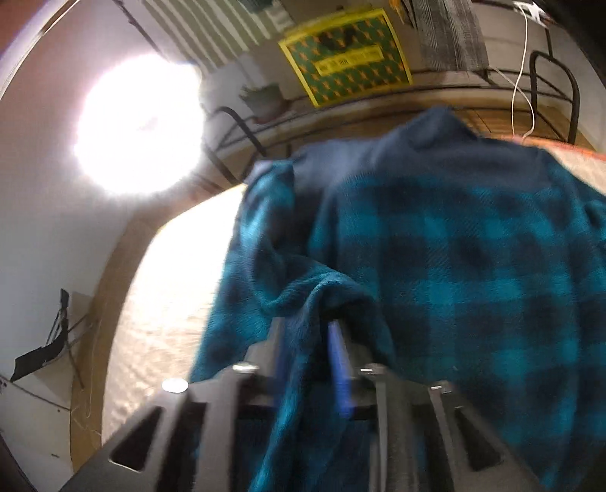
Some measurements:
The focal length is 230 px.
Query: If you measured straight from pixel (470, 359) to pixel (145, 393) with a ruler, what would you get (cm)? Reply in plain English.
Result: Around 44.2 centimeters, point to point.
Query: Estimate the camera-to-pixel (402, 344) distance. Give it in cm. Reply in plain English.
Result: 14.9 centimeters from the camera.
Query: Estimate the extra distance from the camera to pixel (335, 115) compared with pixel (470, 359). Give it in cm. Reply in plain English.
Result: About 90.9 centimeters further away.
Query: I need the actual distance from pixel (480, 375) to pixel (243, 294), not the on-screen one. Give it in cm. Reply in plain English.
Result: Estimated: 19.4 centimeters.
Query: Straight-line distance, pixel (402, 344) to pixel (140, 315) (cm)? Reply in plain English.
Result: Looks like 48.6 centimeters.
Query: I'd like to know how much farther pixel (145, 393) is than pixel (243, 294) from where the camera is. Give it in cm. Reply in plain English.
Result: Just about 8.9 centimeters.
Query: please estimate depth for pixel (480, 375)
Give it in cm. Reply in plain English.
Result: Depth: 11.1 centimeters.
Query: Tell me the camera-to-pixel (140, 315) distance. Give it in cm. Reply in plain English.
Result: It's 39.5 centimeters away.
